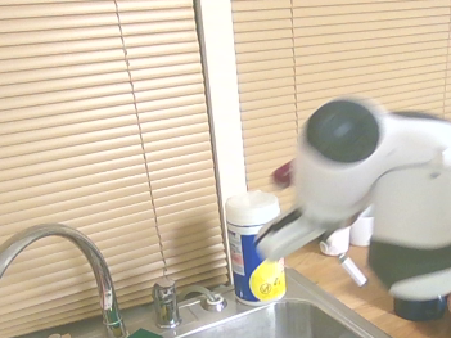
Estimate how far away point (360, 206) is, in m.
0.564
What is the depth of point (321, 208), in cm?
55.8
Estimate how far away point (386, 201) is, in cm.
50.3
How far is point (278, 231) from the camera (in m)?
0.611
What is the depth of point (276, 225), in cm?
60.6
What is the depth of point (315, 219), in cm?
58.8
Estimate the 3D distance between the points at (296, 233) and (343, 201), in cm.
11.9
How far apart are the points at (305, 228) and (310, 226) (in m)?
0.007
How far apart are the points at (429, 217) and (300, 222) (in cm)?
19.1
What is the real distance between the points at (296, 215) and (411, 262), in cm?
18.0
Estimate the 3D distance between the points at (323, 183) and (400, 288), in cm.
13.1
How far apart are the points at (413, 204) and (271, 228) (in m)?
0.184
